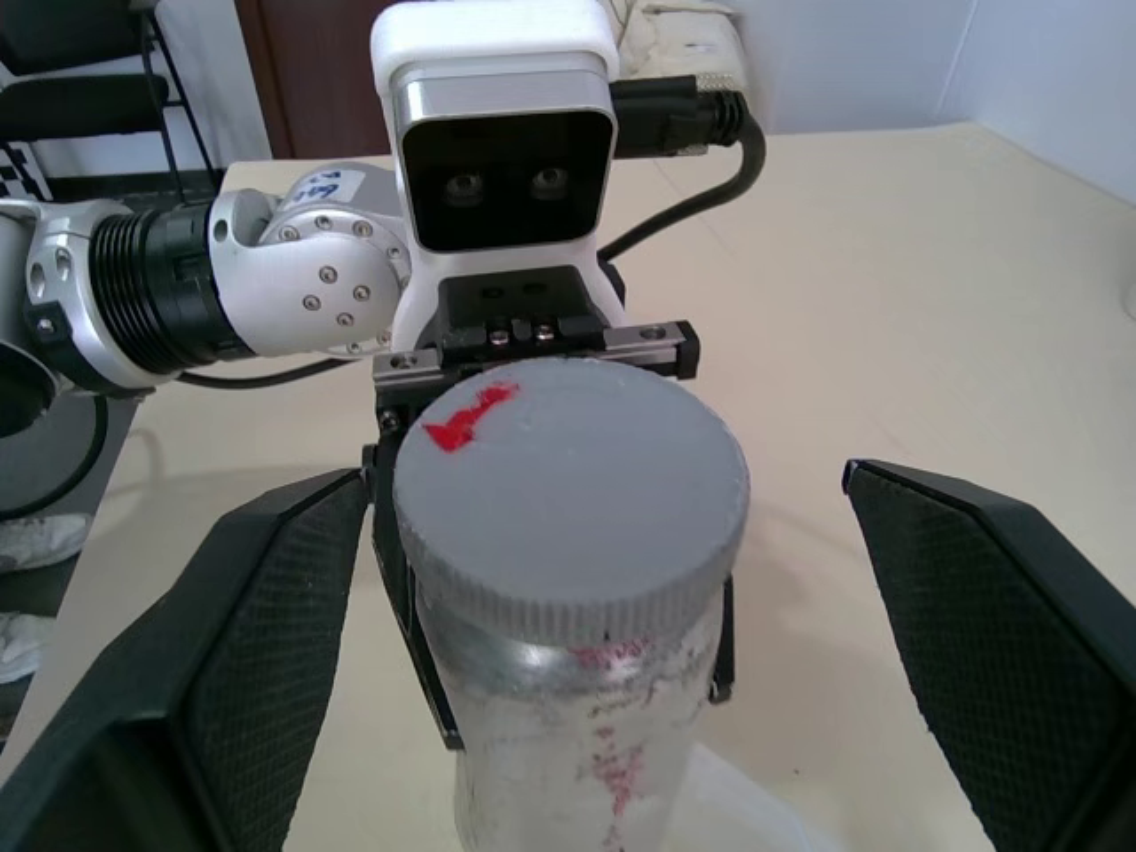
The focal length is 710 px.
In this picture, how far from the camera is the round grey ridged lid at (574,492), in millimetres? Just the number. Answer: 85
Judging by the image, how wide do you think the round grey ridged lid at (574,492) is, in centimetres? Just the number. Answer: 4.3
